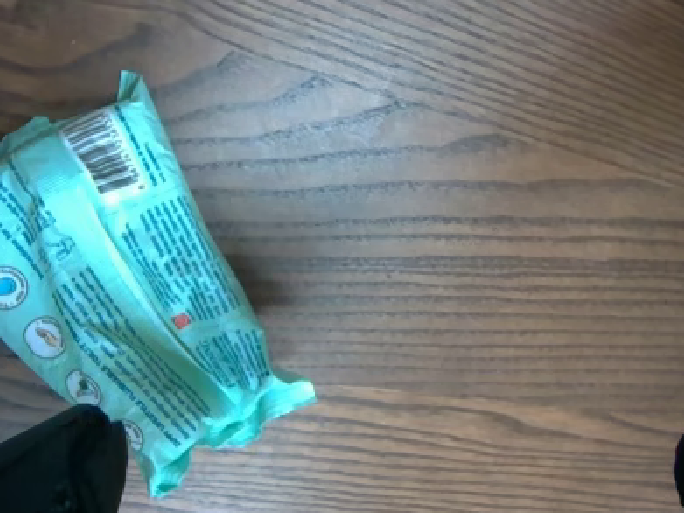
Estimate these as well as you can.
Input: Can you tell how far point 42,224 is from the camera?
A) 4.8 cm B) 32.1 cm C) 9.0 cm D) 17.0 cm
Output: D) 17.0 cm
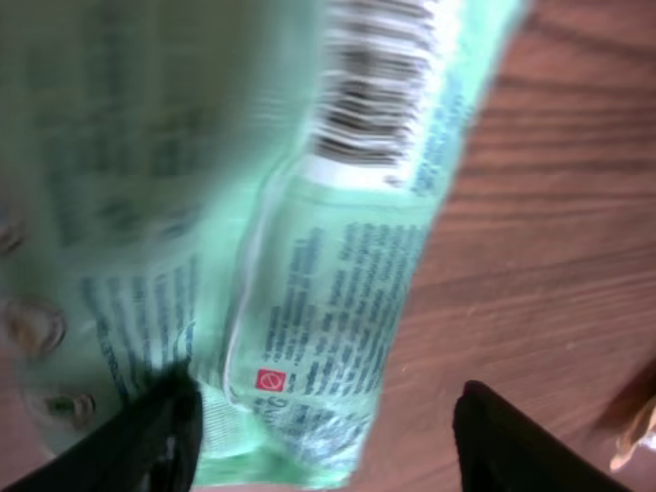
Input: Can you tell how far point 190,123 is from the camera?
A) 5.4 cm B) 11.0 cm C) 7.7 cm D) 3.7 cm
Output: C) 7.7 cm
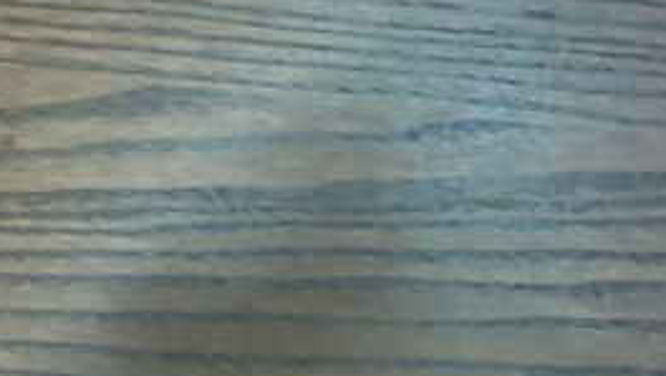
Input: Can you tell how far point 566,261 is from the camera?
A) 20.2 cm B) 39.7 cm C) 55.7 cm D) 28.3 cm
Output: A) 20.2 cm
